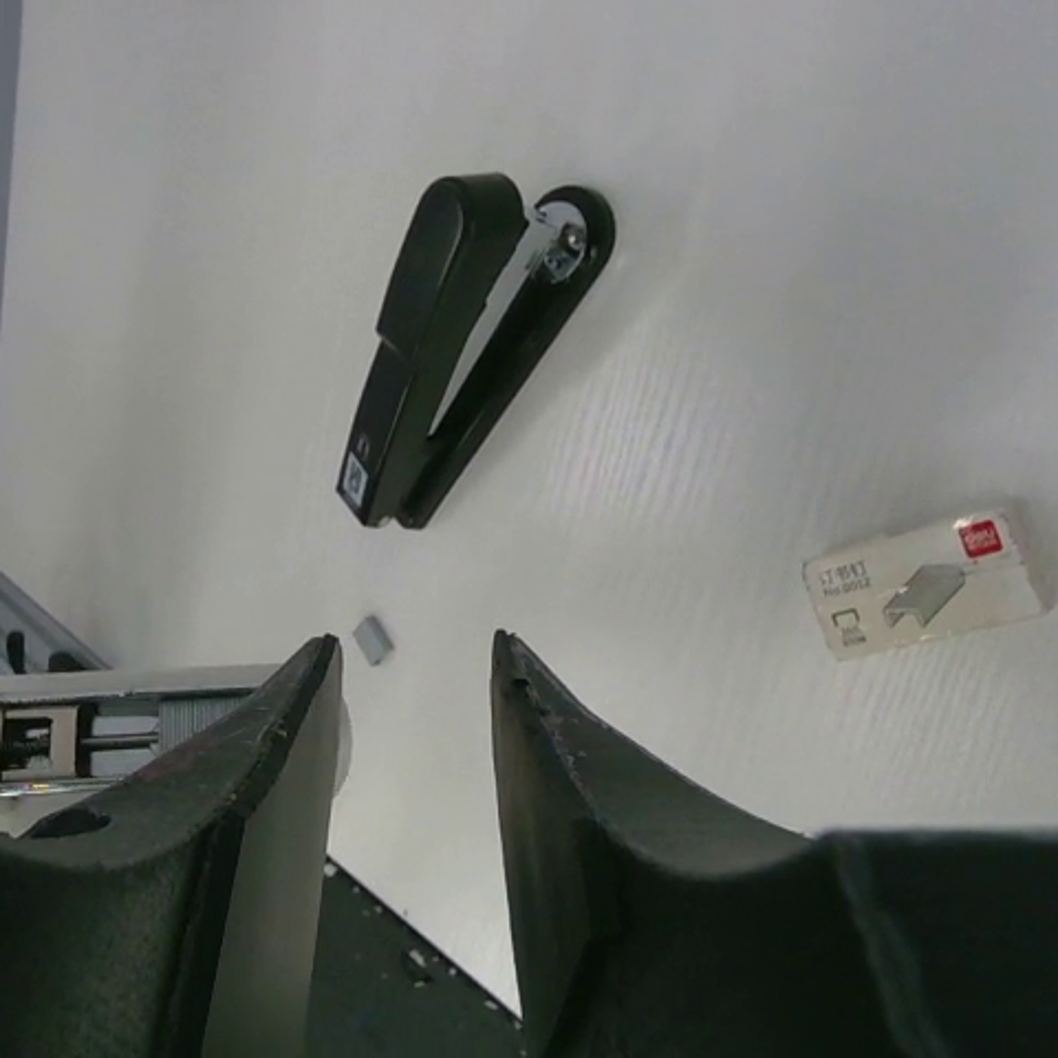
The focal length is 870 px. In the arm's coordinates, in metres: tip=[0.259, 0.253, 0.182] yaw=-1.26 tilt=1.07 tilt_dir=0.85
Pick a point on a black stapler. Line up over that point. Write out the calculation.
Black stapler: at (404, 457)
Where the gripper would land: (779, 593)
Offset right in the picture ≈ -0.132 m
Offset up in the picture ≈ 0.046 m
Picture right, in the arm's axes = (cos(yaw), sin(yaw)) = (cos(-1.26), sin(-1.26)) = (0.306, -0.952)
Picture up, in the arm's axes = (-sin(yaw), cos(yaw)) = (0.952, 0.306)
Move = offset right × picture right + offset up × picture up = -0.132 × (0.306, -0.952) + 0.046 × (0.952, 0.306) = (0.003, 0.140) m
New position = tip + move = (0.259, 0.253) + (0.003, 0.140) = (0.262, 0.393) m
Distance to move = √(0.003² + 0.140²) = 0.140 m
Lined up before the move (within 0.02 m)? 0.140 ≥ 0.02, so no
